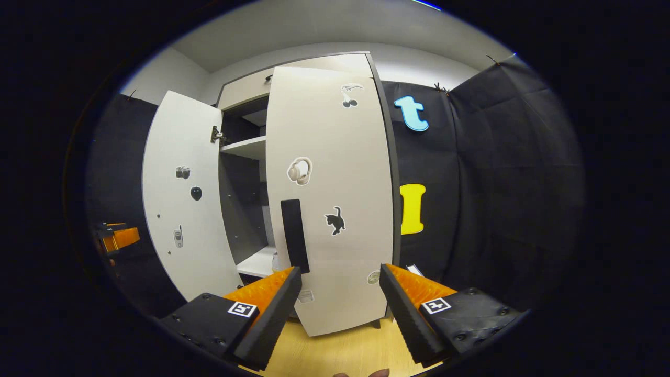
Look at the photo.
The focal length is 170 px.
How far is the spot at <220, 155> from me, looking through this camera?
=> 43.1 cm.
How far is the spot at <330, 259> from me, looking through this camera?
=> 34.9 cm.
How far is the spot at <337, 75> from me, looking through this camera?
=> 34.1 cm.
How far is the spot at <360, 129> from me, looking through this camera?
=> 35.2 cm.
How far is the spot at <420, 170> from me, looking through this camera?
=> 90.1 cm.
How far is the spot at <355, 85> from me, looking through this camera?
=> 34.9 cm.
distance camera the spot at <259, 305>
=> 7.2 cm.
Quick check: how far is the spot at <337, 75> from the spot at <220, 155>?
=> 44.3 cm.
